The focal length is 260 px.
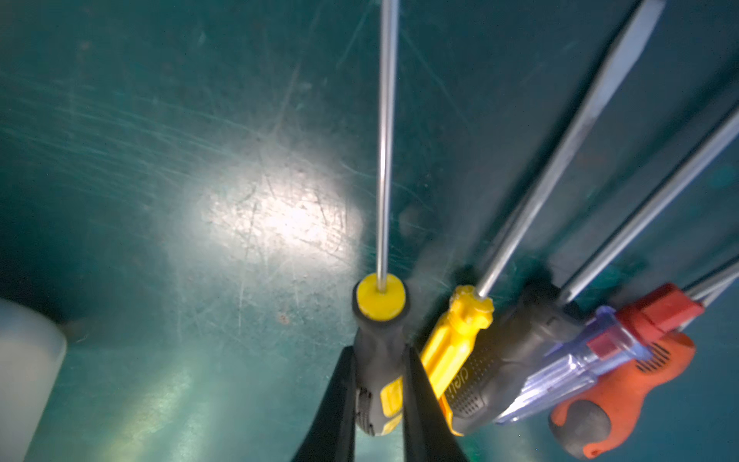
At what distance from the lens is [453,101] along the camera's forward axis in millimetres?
74

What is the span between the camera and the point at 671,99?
72 millimetres

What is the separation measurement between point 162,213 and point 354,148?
0.246ft

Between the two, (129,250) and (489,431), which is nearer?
(129,250)

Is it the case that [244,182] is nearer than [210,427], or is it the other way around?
[244,182]

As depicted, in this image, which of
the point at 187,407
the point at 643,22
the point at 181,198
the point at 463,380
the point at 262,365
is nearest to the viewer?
the point at 643,22

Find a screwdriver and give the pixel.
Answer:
(380,301)

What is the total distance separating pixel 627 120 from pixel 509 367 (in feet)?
0.292

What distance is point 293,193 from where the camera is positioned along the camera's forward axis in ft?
0.294

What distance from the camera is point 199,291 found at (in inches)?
4.53

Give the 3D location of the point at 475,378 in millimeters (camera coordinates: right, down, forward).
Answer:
(47, 62, 112)

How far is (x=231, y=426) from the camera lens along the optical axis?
18.4 cm

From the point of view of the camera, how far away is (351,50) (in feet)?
0.224

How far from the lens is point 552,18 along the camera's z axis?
2.51 inches

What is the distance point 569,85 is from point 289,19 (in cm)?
7.7

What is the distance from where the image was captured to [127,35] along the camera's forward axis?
0.222 feet

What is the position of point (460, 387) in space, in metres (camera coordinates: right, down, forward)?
(0.041, 0.068, 0.116)

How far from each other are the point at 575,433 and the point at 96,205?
232 mm
